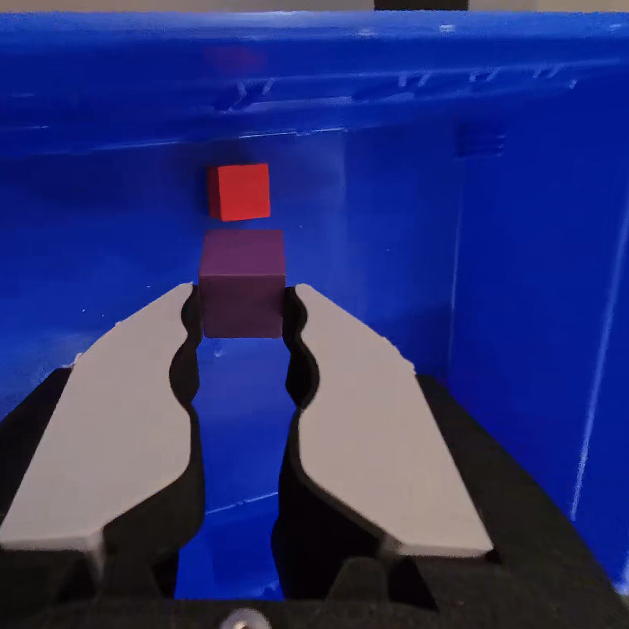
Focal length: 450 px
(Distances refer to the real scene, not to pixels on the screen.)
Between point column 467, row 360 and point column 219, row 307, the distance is seventeen centimetres.
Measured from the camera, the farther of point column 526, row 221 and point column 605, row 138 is point column 526, row 221.
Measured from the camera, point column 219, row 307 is thirteen centimetres away.
